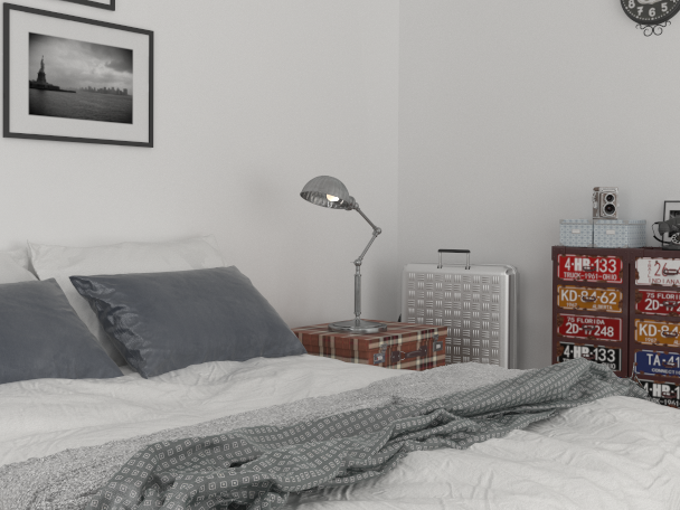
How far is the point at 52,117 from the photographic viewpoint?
12.2 ft

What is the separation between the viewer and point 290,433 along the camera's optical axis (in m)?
2.31

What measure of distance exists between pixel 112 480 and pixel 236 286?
1904 mm

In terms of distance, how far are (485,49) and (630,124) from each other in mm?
898

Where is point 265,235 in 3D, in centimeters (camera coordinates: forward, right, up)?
(474, -36, 9)

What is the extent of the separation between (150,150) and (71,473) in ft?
7.57

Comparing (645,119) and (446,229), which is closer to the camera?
(645,119)

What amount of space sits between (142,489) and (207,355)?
1571 mm

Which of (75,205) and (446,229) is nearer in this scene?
(75,205)

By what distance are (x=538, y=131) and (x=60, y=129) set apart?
2.49 metres

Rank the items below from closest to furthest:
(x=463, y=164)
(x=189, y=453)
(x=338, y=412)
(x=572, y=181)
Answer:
(x=189, y=453), (x=338, y=412), (x=572, y=181), (x=463, y=164)

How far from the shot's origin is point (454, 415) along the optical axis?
257 centimetres

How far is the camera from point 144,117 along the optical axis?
13.4 ft

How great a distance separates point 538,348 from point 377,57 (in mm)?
1786

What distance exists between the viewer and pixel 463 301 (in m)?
5.08

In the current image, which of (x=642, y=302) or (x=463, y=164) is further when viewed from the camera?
(x=463, y=164)

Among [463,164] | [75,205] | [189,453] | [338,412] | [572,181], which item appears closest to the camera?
[189,453]

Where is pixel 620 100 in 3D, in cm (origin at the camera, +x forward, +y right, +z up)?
(485, 136, 75)

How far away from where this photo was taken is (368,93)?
5.38 m

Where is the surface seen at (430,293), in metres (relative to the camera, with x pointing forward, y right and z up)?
(5.16, 0.46, -0.20)

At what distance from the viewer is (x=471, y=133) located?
17.5 feet

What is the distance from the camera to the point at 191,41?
4294 millimetres

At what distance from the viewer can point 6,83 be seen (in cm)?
354
